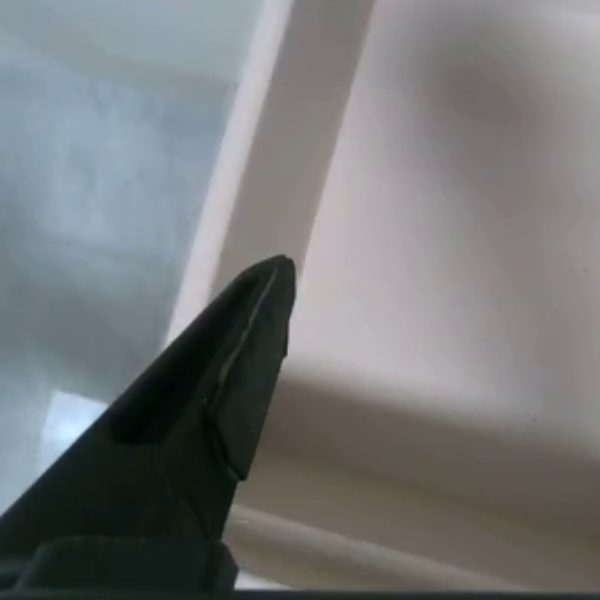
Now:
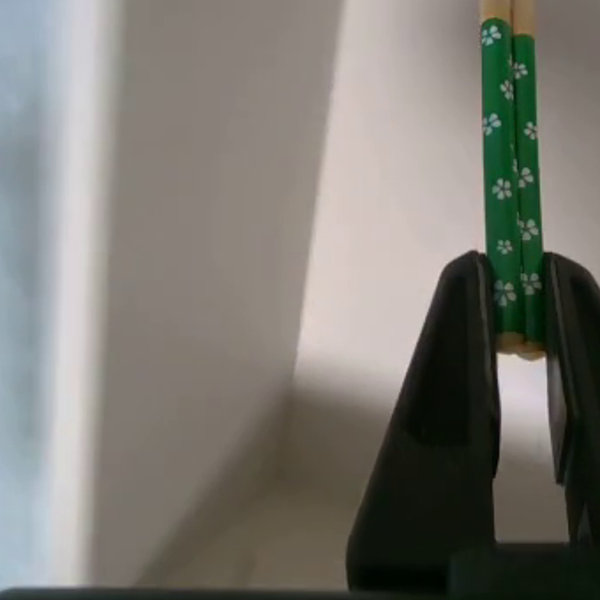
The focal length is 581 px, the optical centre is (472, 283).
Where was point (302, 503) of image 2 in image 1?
[272, 455]
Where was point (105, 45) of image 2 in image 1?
[244, 137]
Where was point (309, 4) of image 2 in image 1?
[318, 132]
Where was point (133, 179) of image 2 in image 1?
[238, 203]
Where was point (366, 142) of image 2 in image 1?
[339, 213]
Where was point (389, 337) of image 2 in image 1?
[343, 339]
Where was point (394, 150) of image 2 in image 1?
[357, 219]
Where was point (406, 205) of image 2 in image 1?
[362, 253]
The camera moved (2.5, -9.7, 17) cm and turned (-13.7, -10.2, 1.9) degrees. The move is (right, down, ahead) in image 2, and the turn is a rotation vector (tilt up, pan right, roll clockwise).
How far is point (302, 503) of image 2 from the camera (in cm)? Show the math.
In image 1: (272, 455)
Lens distortion: small
With the camera's turn undone = (272, 455) rotated by (13.7, 10.2, -1.9) degrees = (391, 311)
Disparity in y = 311 - 503 = -192 px
Pixels from centre = 311 - 283 = 28 px
Depth = (focal length * move down - pixels from centre * move ahead) / disparity = (581 * (-9.7) - 28 * 17) / (-192) = (-5635.7 - 476) / (-192) = -6111.7 / (-192) = 31.8 cm
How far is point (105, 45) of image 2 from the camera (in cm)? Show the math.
In image 1: (244, 137)
Lens distortion: small
With the camera's turn undone = (244, 137) rotated by (13.7, 10.2, -1.9) degrees = (335, -4)
Disparity in x = 335 - 105 = 230 px
Pixels from centre = 335 - 472 = -137 px
Depth = (focal length * move right - pixels from centre * move ahead) / disparity = (581 * 2.5 - (-137) * 17) / 230 = (1452.5 - (-2329)) / 230 = 3781.5 / 230 = 16.4 cm
